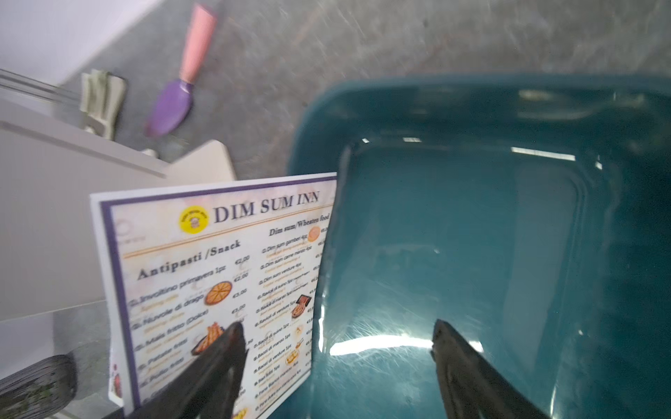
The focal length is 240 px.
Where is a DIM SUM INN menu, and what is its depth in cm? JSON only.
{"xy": [217, 276], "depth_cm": 13.6}
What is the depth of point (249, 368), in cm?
16.5
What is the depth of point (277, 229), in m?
0.162
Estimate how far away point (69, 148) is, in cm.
23.0
